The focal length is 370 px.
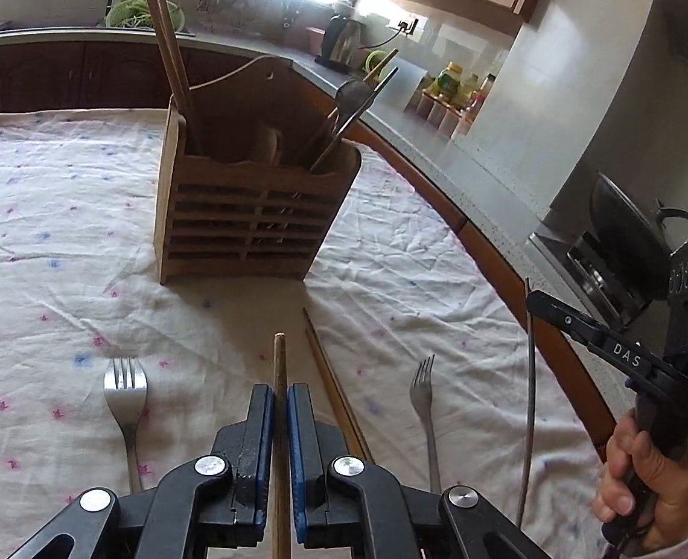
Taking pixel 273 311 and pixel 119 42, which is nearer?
pixel 273 311

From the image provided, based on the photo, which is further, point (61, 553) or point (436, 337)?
point (436, 337)

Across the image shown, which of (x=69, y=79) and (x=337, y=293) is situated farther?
(x=69, y=79)

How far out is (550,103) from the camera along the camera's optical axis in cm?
77.7

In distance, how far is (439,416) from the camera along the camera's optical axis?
12.20 inches

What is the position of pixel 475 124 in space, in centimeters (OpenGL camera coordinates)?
(40.2, 45.0, -98.3)

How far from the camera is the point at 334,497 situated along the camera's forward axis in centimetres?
6.8

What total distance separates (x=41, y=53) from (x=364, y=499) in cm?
134.0

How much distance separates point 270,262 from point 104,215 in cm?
17.4

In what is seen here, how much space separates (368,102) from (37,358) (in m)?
0.331

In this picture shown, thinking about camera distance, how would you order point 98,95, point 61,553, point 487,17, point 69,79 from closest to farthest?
1. point 61,553
2. point 69,79
3. point 98,95
4. point 487,17

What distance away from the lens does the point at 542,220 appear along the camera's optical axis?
0.831 m

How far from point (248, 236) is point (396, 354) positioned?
17.3 cm

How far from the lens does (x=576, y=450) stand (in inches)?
14.16

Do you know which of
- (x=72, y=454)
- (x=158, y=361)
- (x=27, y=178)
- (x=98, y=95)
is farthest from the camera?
(x=98, y=95)

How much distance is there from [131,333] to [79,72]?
3.729 ft

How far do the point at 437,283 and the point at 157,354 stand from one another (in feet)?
1.135

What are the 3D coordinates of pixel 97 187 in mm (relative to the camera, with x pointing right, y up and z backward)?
(-261, 106, -331)

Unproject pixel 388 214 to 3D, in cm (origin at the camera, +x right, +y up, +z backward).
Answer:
(7.0, 9.9, -56.3)

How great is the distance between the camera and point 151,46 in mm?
904

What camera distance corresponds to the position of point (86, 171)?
0.345 m

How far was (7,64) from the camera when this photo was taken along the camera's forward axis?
0.646 meters

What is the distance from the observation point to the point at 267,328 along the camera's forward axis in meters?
0.299
